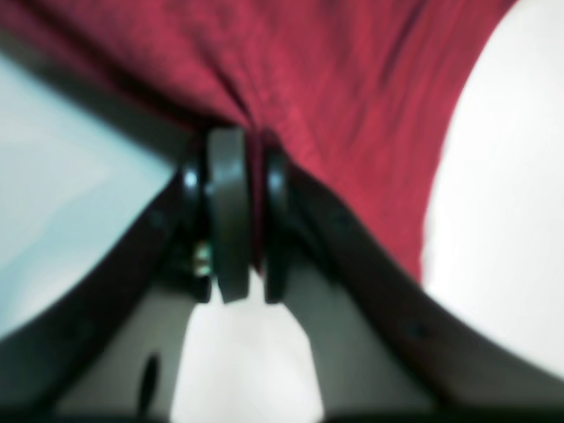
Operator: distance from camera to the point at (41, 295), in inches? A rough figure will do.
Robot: Looking through the camera, the point at (41, 295) is about 5 in away.
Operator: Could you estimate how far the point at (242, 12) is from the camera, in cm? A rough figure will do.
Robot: From the viewpoint of this photo, the point at (242, 12) is 12 cm away.
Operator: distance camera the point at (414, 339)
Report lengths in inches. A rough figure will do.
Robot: The z-distance from the camera to the point at (414, 339) is 2 in.
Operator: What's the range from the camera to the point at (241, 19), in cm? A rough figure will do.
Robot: The point at (241, 19) has a depth from the camera of 12 cm.
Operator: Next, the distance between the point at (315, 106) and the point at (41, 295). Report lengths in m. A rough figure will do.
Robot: The point at (315, 106) and the point at (41, 295) sit about 0.10 m from each other.
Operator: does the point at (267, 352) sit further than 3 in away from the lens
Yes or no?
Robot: Yes.
